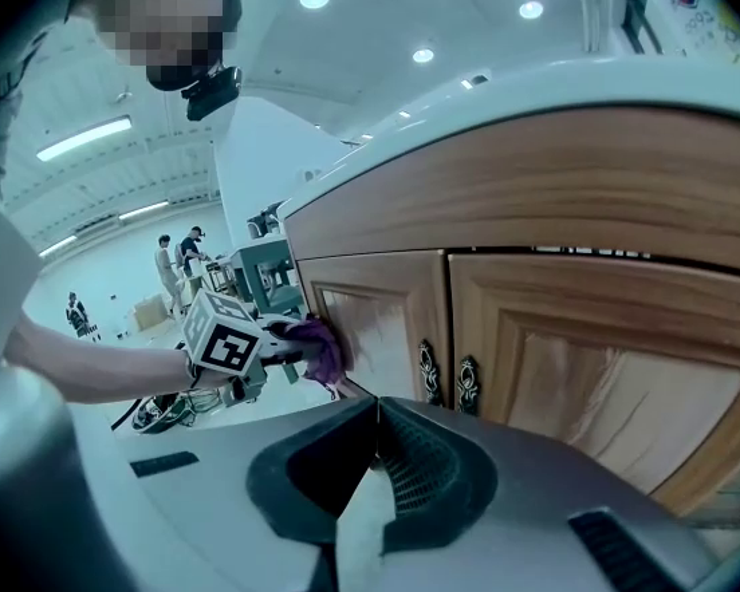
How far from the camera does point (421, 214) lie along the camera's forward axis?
0.136m

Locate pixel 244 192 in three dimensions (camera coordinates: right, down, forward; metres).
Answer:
(-1.872, -1.544, 2.593)

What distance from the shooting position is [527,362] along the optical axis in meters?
0.115

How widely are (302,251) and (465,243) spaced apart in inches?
9.83

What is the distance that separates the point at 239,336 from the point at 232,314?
30 mm

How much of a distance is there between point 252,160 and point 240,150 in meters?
0.239

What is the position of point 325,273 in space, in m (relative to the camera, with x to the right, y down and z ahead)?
(-0.062, -0.030, 0.275)

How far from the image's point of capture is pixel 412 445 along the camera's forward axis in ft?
0.252

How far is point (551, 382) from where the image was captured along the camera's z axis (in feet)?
0.342

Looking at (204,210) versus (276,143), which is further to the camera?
(204,210)

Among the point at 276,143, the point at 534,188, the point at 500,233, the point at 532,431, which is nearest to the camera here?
the point at 534,188

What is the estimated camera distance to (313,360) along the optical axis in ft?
1.072

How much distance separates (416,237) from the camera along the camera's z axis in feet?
0.482

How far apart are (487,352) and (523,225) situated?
0.091 m

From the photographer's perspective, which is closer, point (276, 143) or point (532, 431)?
point (532, 431)

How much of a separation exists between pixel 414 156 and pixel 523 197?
7.6 centimetres

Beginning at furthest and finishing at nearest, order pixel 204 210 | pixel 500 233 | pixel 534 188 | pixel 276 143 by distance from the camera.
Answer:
1. pixel 204 210
2. pixel 276 143
3. pixel 500 233
4. pixel 534 188

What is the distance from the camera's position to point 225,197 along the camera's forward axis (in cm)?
239.0

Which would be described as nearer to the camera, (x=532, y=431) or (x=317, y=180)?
(x=532, y=431)

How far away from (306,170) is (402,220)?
163.41 inches

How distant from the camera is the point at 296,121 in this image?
3105 millimetres

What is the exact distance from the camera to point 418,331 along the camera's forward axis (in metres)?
0.180

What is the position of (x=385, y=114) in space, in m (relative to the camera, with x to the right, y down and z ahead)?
(0.379, -5.235, 4.710)
